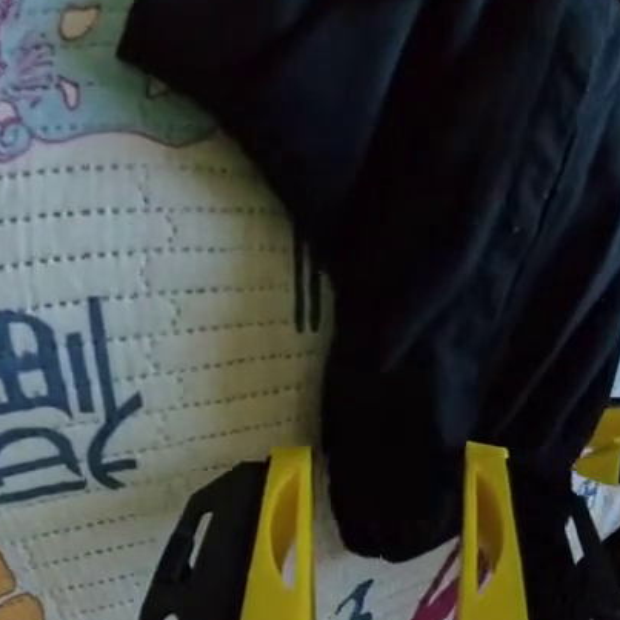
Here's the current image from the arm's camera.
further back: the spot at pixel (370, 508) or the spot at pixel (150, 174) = spot at pixel (370, 508)
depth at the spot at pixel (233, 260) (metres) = 0.107
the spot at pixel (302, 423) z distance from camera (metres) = 0.124
